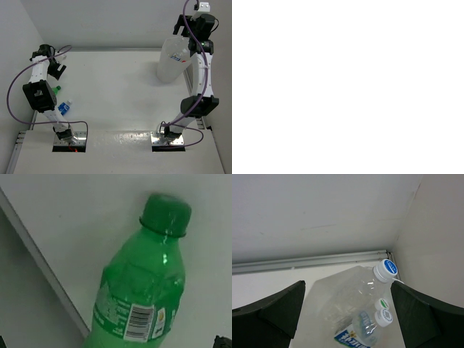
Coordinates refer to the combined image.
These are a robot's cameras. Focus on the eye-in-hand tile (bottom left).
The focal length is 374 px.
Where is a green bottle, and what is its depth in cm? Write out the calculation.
Location: (132, 302)
Edges: (99, 284), (179, 305)
Apparent size = √((179 - 99)² + (305 - 284)²) = 83 px
Physical size ≈ 6.0 cm
Distance = focal length × physical size / apparent size = 374 × 6.0 / 83 = 27.0 cm
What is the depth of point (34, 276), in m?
0.45
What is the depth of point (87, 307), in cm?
33.8
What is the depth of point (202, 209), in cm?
25.2
